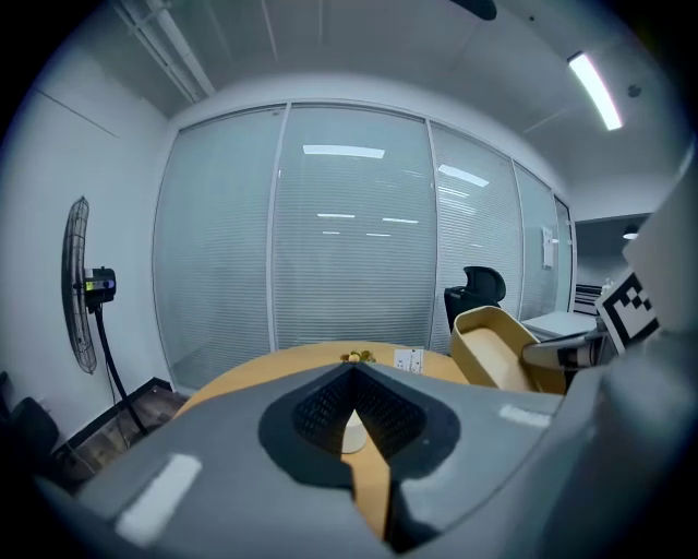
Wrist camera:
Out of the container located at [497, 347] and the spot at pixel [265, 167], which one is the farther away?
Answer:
The spot at pixel [265, 167] is further away.
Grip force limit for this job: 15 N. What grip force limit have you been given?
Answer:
15 N
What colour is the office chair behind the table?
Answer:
The office chair is black.
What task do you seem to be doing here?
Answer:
It looks like a tabletop handling task, perhaps moving small items to or from the open bin, though the exact goal isn't clear.
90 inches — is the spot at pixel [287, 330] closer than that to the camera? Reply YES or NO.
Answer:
YES
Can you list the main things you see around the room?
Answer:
A table, a bin, a fan on a stand, a chair, glass partitions and ceiling lights.
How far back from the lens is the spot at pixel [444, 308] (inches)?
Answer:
About 40.8 inches from the camera.
